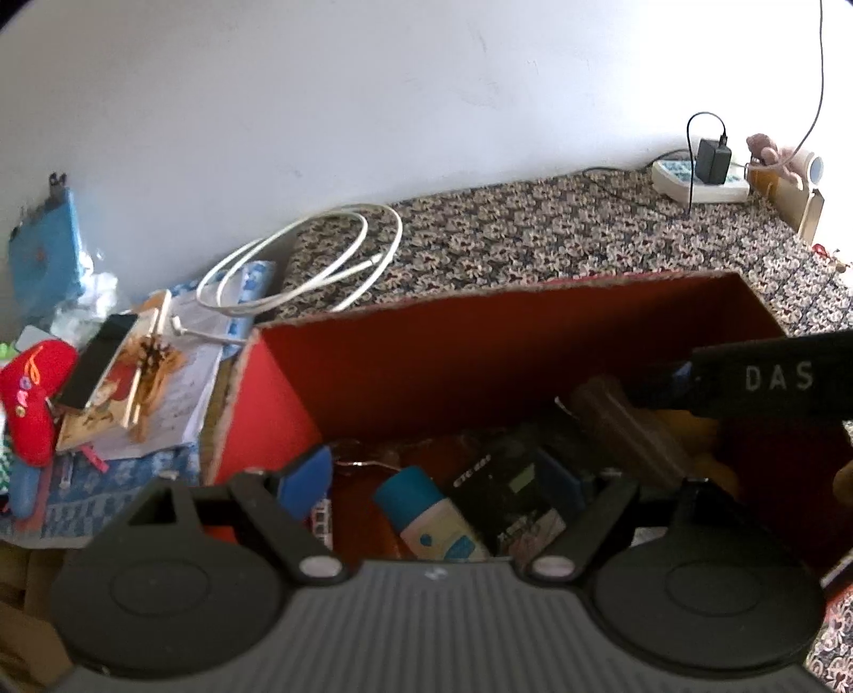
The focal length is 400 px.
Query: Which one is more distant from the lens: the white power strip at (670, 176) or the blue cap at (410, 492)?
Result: The white power strip
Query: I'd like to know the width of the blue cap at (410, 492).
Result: Approximately 1.4 inches
